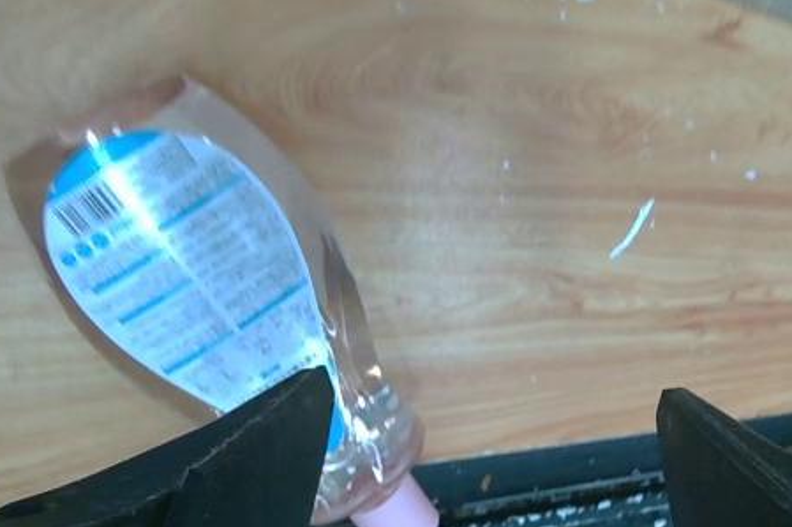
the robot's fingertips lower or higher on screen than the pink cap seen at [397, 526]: Higher.
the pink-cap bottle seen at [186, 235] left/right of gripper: Left.
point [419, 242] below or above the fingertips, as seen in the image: Above.
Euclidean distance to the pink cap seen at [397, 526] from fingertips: 15.3 cm.
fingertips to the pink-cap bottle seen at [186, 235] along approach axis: 7.1 cm.
